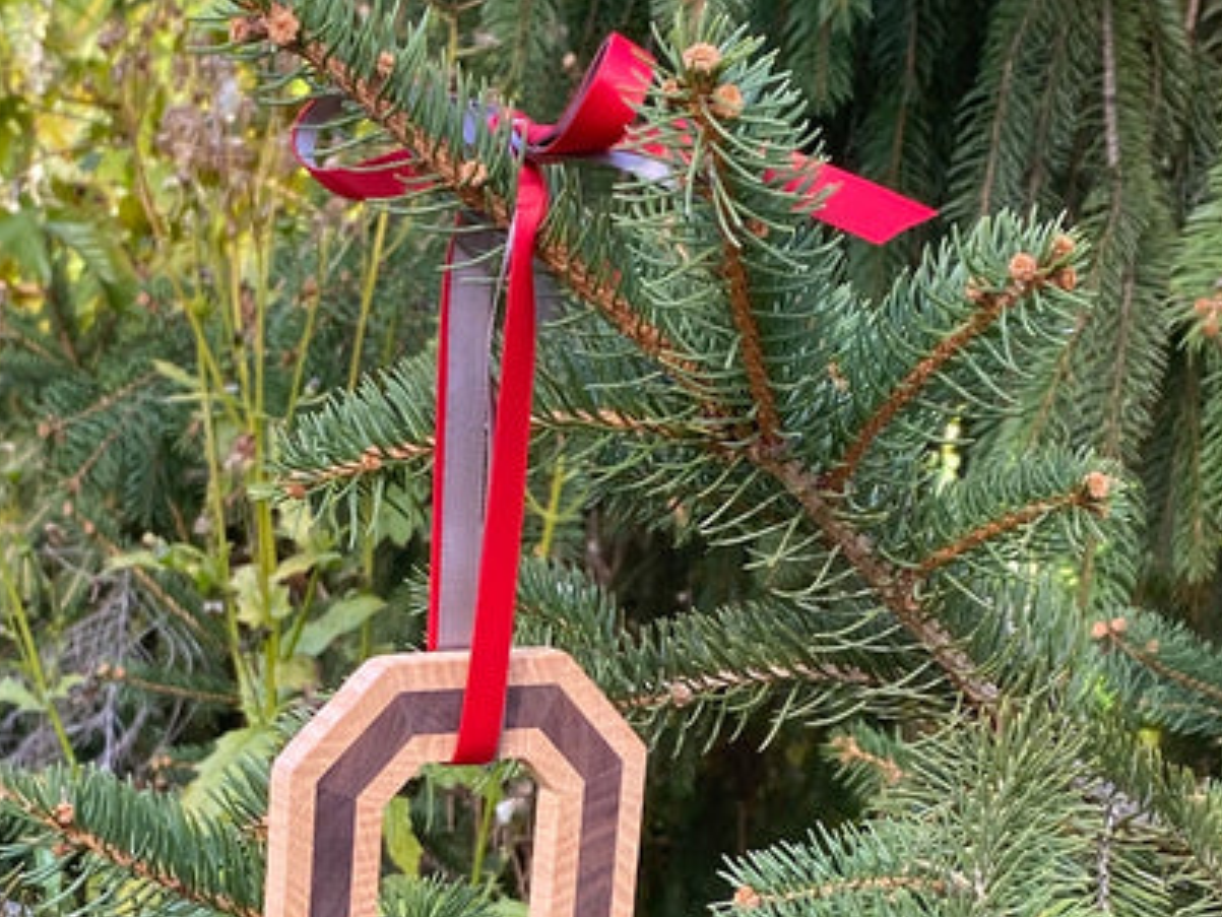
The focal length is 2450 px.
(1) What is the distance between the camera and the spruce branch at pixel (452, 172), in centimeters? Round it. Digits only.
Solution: 42
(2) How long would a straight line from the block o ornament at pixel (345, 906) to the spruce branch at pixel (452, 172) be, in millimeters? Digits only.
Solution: 133
